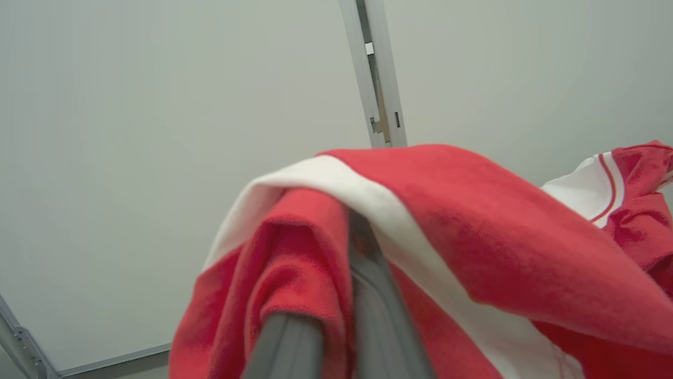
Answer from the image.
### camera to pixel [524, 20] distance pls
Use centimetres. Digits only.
72.0

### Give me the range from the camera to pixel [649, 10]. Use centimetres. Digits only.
73.8

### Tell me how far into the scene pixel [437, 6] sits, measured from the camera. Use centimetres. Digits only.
69.5

